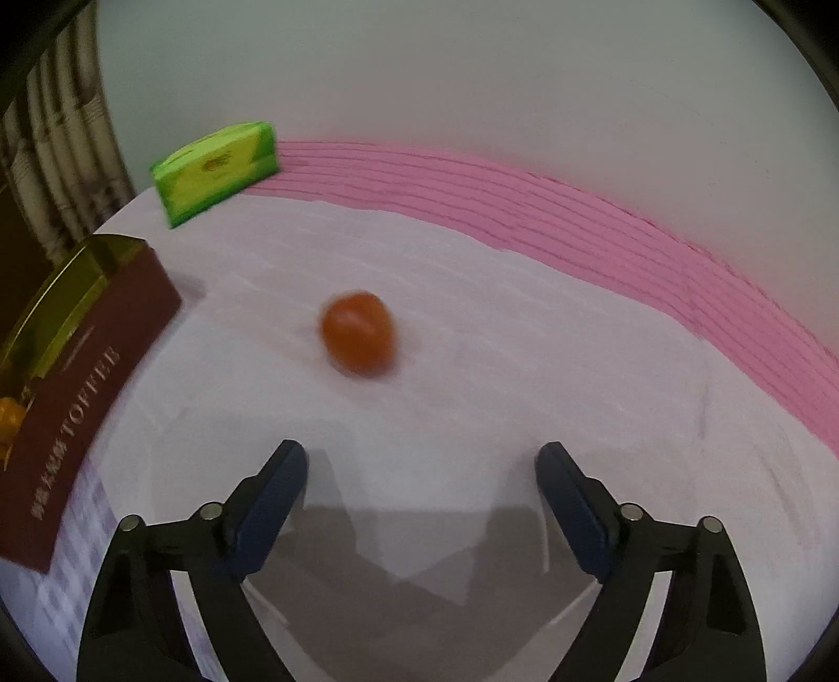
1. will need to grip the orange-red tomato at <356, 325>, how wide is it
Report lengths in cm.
2.9 centimeters.
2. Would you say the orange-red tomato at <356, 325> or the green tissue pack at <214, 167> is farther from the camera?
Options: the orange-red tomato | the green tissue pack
the green tissue pack
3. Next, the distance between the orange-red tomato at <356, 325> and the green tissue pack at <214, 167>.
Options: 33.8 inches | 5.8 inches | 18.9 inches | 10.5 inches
10.5 inches
